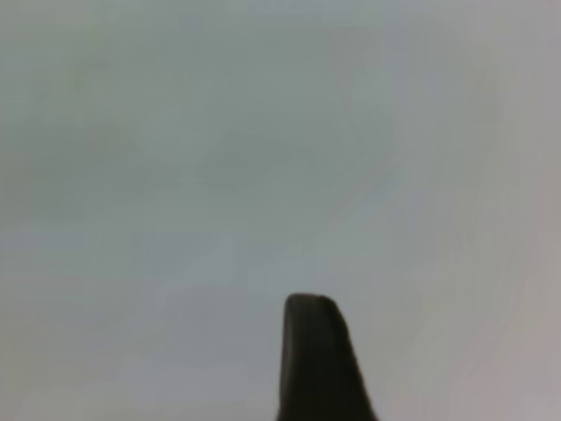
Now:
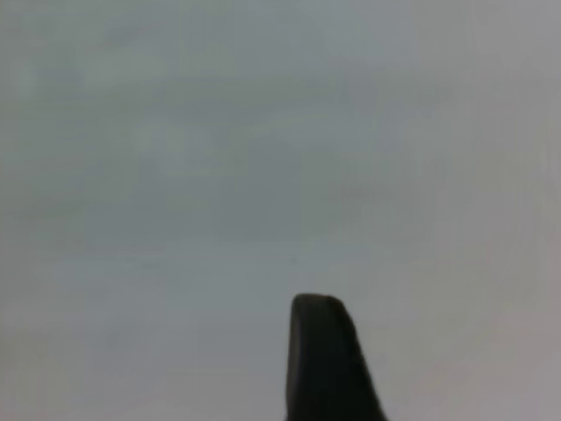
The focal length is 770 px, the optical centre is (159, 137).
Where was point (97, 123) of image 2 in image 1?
[81, 83]
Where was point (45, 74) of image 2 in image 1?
[27, 32]
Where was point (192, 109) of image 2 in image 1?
[179, 69]
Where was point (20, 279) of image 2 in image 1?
[5, 243]
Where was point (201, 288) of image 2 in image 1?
[188, 251]
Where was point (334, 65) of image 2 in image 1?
[324, 22]
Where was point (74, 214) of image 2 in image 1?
[59, 177]
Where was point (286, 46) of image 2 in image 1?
[275, 2]
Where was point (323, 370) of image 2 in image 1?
on the gripper
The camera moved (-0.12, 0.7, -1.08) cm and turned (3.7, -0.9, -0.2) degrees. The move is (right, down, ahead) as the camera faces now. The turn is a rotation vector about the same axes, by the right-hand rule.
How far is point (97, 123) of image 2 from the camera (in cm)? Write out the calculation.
In image 1: (81, 83)
Lens distortion: small
Corrected for the turn = (81, 83) rotated by (-3.7, 0.9, 0.2) degrees = (93, 133)
Shift in y = 133 - 123 = 10 px
Pixels from centre = 133 - 137 = -4 px
Depth = (focal length × move down - pixels from centre × move ahead) / shift = (770 × 0.7 - (-4) × (-1.08)) / 10 = (539 - 4.32) / 10 = 534.68 / 10 = 53.5 cm
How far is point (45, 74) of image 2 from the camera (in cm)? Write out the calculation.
In image 1: (27, 32)
Lens distortion: small
Corrected for the turn = (27, 32) rotated by (-3.7, 0.9, 0.2) degrees = (41, 82)
Shift in y = 82 - 74 = 8 px, too small to triangulate
Depth by eye ≈ 55.0 cm
